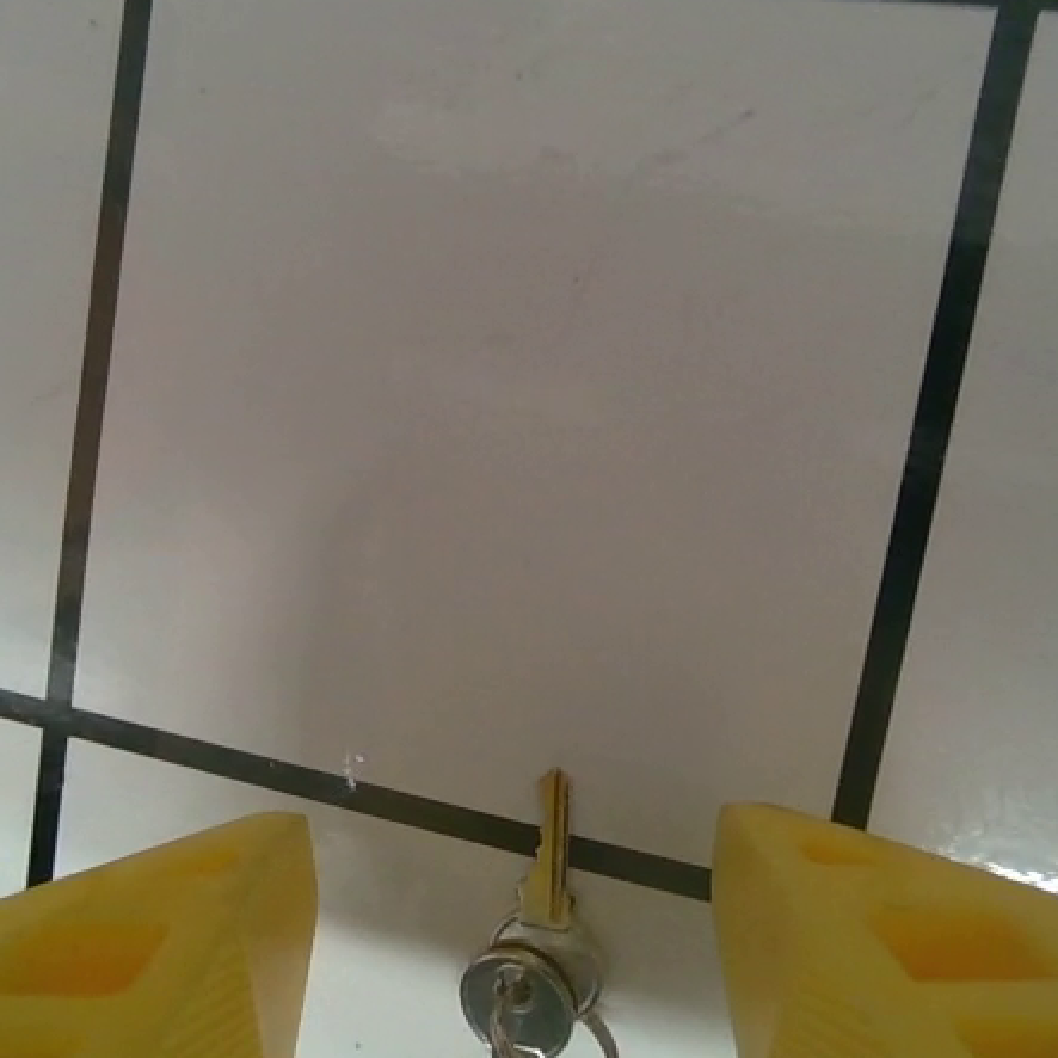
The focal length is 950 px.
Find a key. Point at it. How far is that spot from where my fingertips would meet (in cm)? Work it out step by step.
Where the fingertips would meet: pixel (512, 857), depth ≈ 9.3 cm
Key: pixel (543, 894), depth ≈ 11.0 cm
Forward = object depth − fingertip depth = 11.0 − 9.3 = 1.7 cm
Right of the fingertips ≈ 0.4 cm
Down from the fingertips ≈ 1.0 cm
Straight-line distance = √(forward² + right² + down²) = √(1.7² + 0.4² + 1.0²) = 2.0 cm
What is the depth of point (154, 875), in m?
0.076
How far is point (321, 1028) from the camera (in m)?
0.118
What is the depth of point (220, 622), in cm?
11.7
